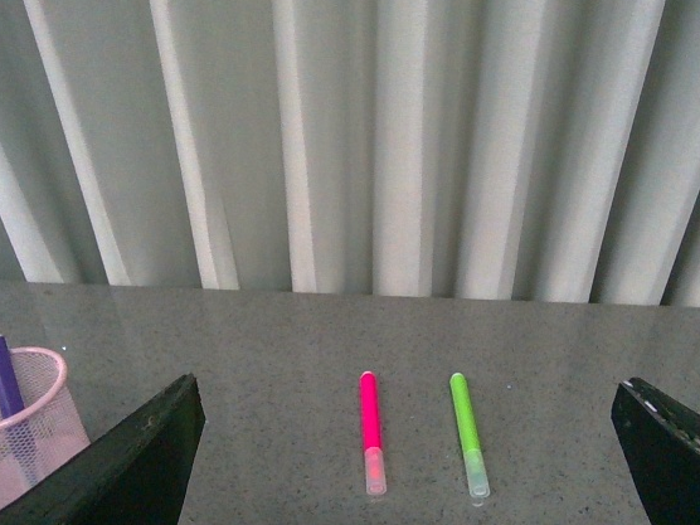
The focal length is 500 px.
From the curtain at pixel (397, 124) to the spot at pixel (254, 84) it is 0.169 metres.
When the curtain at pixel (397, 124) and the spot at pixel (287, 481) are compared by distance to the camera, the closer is the spot at pixel (287, 481).
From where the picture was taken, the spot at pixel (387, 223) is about 0.613 metres away.
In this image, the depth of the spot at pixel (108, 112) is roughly 0.575 metres.
